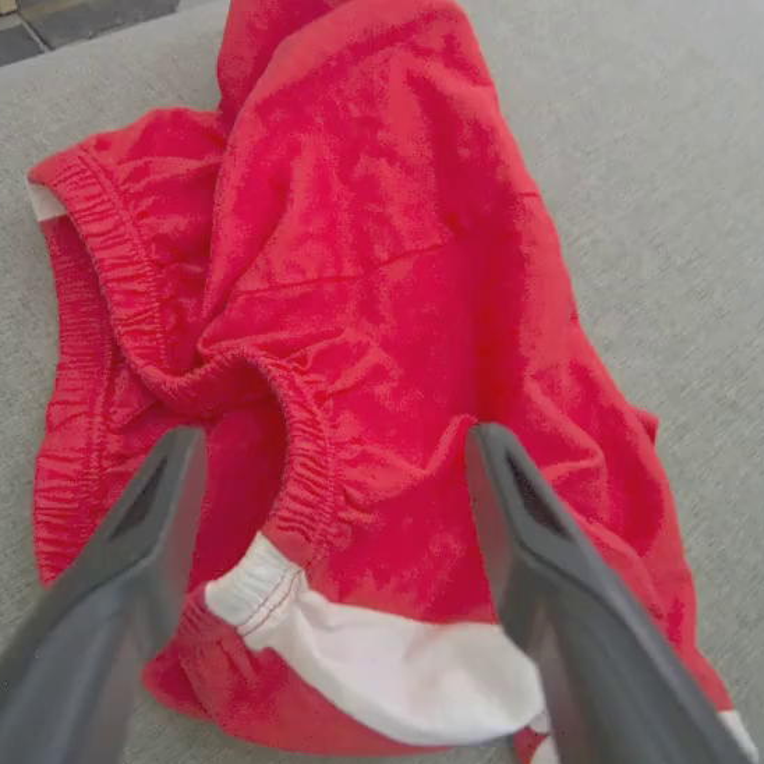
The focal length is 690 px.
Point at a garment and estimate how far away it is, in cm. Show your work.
Location: (315, 289)
Edges: (36, 485), (575, 309)
Size in the image = √((575 - 36)² + (485 - 309)²) = 567 px
Real size ≈ 18.4 cm
Distance from the camera = focal length × real size / size in the image = 690 × 18.4 / 567 = 22.4 cm
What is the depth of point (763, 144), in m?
0.366
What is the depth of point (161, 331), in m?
0.222
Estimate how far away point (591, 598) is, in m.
0.082
